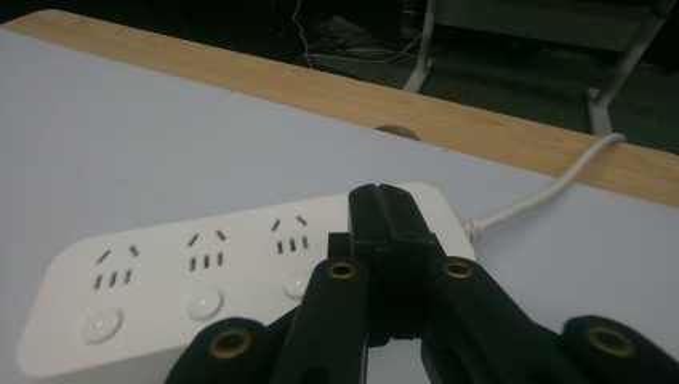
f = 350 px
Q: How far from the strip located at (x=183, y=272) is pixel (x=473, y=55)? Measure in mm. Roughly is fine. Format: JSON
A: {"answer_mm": 2008}
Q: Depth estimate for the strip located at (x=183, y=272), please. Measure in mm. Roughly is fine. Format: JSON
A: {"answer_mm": 163}
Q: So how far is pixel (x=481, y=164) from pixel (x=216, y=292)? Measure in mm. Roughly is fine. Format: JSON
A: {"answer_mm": 208}
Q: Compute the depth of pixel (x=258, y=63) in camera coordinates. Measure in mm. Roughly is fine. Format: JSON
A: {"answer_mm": 405}
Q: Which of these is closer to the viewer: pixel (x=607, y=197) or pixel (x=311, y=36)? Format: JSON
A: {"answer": "pixel (x=607, y=197)"}
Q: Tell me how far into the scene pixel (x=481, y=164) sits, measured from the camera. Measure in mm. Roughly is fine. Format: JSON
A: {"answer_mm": 266}
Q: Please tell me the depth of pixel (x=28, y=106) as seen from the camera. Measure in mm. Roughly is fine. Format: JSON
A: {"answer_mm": 314}
